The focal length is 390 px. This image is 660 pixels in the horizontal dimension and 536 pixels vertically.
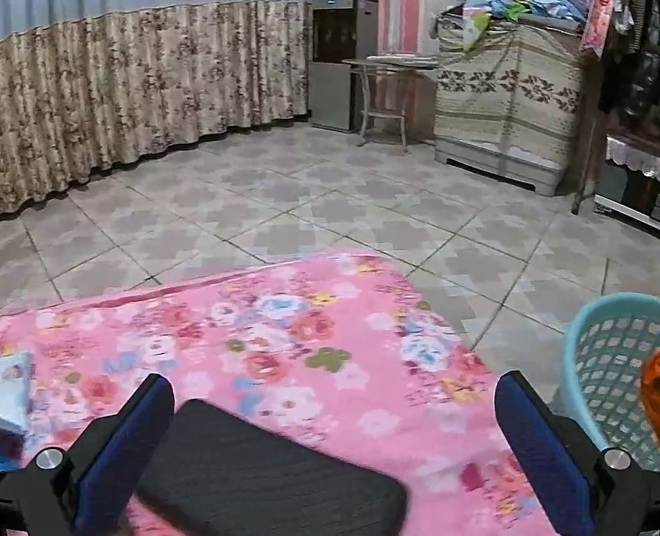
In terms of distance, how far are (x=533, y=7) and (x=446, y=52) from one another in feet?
1.816

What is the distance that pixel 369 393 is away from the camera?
25.7cm

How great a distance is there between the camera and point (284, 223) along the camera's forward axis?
4.918ft

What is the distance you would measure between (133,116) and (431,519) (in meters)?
2.420

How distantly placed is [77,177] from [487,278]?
6.994 feet

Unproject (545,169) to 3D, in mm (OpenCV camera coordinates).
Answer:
(1101, -503, 1745)

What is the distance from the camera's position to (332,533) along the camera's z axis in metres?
0.166

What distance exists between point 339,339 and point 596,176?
2.142m

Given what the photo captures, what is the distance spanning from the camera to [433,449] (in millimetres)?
218

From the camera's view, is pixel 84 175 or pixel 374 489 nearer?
pixel 374 489

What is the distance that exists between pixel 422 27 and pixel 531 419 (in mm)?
2784

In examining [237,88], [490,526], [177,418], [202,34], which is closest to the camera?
[490,526]

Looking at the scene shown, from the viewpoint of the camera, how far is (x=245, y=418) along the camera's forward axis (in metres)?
0.239

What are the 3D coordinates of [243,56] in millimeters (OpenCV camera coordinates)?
(-583, -1428, 2334)

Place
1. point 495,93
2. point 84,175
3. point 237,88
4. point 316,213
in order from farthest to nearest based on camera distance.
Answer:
point 237,88 → point 84,175 → point 495,93 → point 316,213

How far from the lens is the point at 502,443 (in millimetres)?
219

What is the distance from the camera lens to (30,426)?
209mm

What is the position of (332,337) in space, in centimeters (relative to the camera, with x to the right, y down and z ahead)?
(0.2, 5.4, 30.3)

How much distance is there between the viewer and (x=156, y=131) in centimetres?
215.8

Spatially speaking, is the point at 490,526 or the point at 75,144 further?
the point at 75,144

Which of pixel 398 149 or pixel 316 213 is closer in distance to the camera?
pixel 316 213

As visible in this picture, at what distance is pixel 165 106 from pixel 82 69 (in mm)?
610

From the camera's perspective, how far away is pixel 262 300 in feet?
1.120
